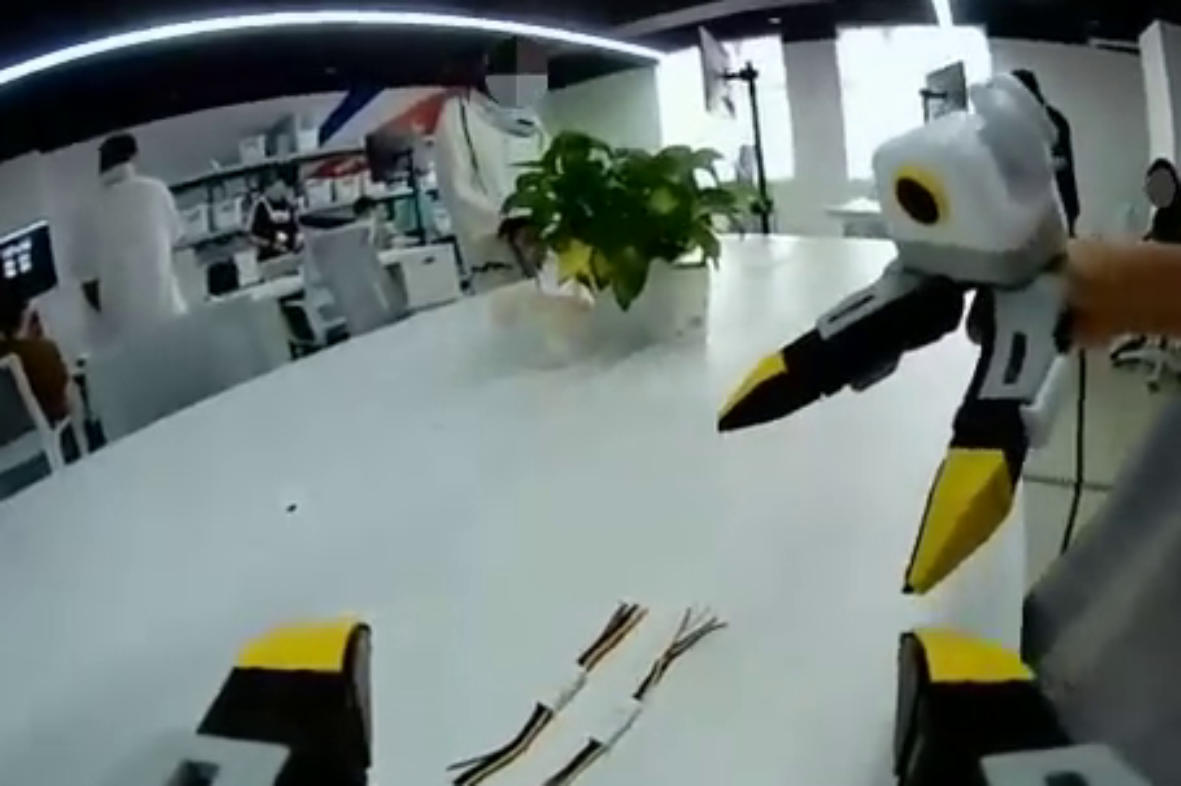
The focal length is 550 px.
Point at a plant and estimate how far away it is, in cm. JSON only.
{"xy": [616, 214], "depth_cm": 72.7}
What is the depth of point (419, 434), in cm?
60.1
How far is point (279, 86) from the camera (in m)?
4.053
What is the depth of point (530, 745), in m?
0.230
